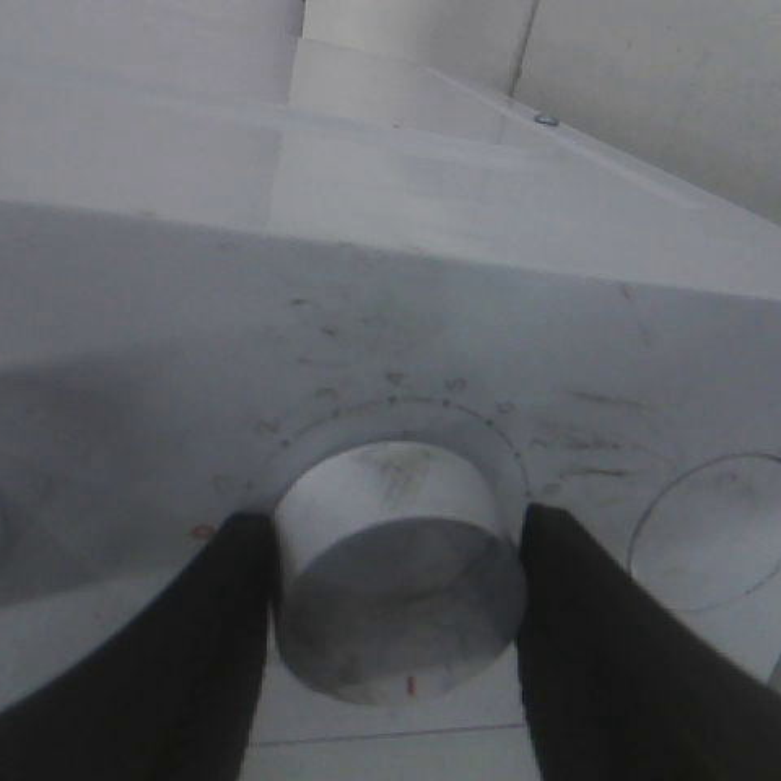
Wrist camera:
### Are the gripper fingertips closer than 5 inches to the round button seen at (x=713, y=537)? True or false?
True.

